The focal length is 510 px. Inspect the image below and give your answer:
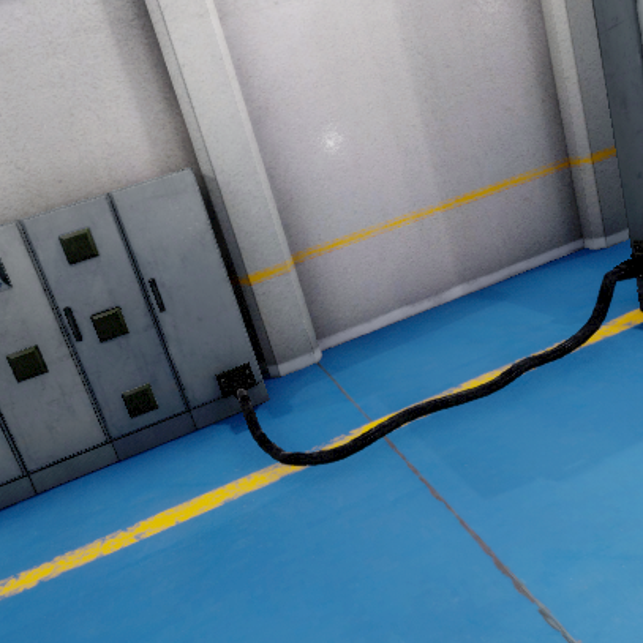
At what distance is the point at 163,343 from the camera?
14.1ft

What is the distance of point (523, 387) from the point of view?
3.86m

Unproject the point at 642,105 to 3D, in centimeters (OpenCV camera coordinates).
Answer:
(226, -155, 361)

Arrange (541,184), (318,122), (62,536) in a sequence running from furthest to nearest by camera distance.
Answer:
(541,184)
(318,122)
(62,536)

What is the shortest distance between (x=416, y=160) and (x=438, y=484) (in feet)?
11.1

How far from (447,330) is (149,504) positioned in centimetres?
307

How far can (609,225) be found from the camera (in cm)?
590

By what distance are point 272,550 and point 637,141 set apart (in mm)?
3756

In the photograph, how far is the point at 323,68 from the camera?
470 centimetres

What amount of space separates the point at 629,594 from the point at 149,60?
483 centimetres

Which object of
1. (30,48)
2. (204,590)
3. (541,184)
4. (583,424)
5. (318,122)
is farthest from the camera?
(541,184)

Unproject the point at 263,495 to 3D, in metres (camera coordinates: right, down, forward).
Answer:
(-0.40, 1.13, 3.50)

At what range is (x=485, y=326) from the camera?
4.95m

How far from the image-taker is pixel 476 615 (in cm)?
239

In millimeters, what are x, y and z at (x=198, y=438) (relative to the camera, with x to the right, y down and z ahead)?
(-1077, 982, 4432)

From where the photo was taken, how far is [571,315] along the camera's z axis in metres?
4.70

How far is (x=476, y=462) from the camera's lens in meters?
3.27

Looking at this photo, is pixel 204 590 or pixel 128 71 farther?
pixel 128 71

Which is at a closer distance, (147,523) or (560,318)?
(147,523)

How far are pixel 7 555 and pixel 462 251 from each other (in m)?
4.93

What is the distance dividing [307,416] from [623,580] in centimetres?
238

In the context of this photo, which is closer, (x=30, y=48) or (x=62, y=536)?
(x=62, y=536)

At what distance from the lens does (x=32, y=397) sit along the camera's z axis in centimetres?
404
